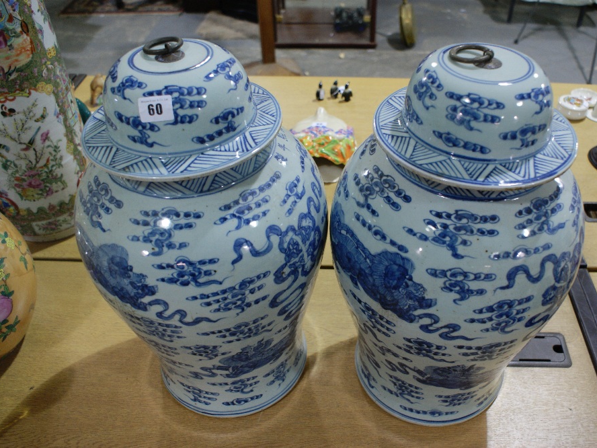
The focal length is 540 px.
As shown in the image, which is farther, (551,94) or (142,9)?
(142,9)

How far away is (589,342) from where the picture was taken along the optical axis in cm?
120

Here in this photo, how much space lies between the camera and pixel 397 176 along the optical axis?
0.78 metres

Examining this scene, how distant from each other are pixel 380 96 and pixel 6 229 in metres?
1.36

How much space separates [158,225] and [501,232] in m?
0.48

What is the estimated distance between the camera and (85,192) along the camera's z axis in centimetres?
84

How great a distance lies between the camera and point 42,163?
137 centimetres

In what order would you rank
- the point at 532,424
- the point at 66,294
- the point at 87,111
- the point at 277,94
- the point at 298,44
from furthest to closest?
the point at 298,44, the point at 277,94, the point at 87,111, the point at 66,294, the point at 532,424

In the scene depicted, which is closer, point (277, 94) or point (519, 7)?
point (277, 94)

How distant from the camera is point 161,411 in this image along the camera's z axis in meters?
1.12

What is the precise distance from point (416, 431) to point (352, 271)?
435mm

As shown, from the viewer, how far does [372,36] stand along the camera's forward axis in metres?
3.51

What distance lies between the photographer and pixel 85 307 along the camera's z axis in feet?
4.39

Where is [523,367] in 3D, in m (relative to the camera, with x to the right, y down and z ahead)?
(0.49, 0.31, 1.17)

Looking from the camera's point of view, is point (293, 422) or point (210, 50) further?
point (293, 422)

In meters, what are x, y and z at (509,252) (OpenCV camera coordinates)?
(0.29, 0.04, 0.73)

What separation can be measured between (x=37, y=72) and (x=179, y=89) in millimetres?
707

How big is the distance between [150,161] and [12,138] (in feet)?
2.41

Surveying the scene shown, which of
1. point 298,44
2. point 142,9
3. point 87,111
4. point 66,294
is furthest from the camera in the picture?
point 142,9

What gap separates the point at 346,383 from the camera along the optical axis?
116 cm

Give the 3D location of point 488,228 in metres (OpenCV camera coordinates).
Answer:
(0.26, 0.01, 0.73)

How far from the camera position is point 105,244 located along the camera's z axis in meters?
0.81

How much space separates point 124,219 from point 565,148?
63cm
